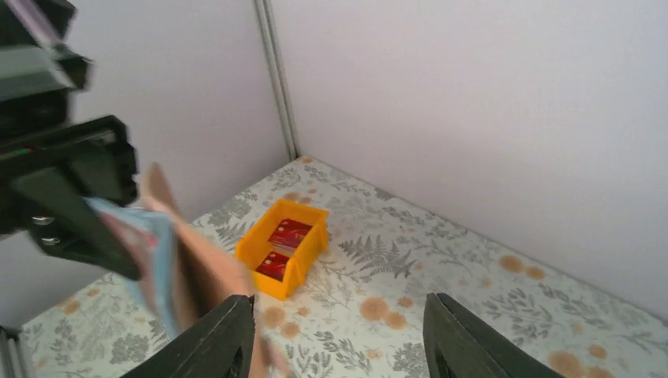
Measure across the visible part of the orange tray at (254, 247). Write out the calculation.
True size ~ 13.2 cm
Edge pixels: (260, 220), (310, 266)
Size in the image = sqrt((310 - 260)**2 + (266 - 220)**2) = 68 px
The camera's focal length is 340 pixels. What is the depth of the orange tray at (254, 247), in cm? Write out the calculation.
Distance from the camera = focal length * true size / size in the image = 340 * 13.2 / 68 = 66.0 cm
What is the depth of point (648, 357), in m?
0.465
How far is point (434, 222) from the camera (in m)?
0.711
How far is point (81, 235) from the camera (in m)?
0.195
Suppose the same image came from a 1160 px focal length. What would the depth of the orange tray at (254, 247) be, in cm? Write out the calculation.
Distance from the camera = focal length * true size / size in the image = 1160 * 13.2 / 68 = 225.2 cm
